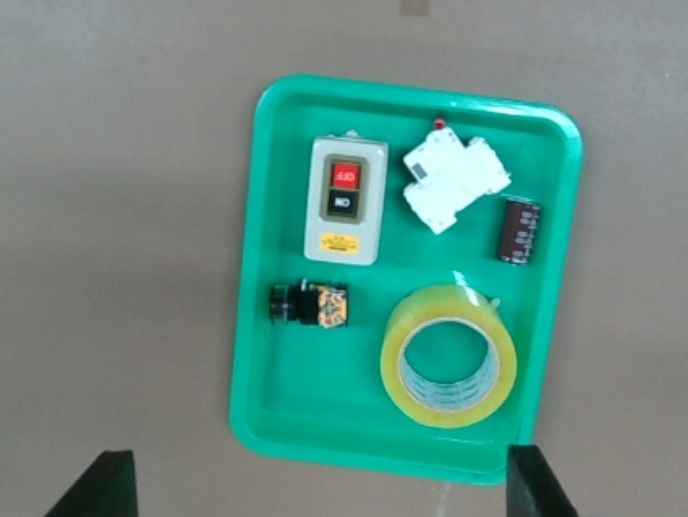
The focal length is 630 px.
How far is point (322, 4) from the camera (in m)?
0.51
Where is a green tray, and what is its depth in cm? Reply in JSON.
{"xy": [295, 394], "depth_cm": 57.7}
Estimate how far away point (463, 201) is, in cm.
50.4
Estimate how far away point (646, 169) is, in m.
0.52
